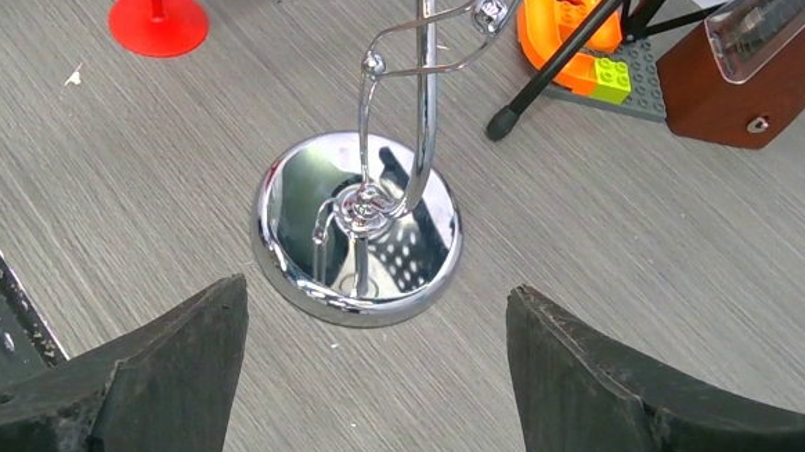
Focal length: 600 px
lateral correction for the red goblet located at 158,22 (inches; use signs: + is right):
-6.9
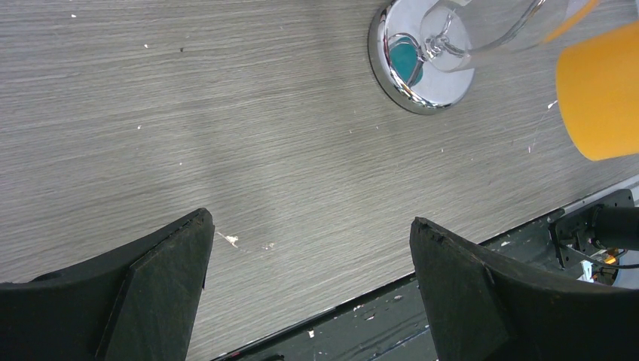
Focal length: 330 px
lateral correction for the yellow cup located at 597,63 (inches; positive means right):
6.6
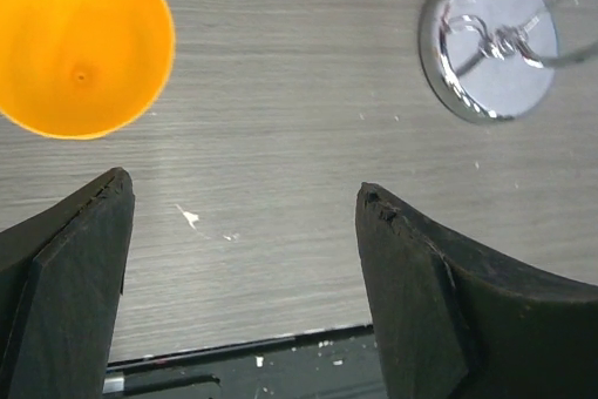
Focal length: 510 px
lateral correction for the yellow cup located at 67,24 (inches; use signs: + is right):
-4.0
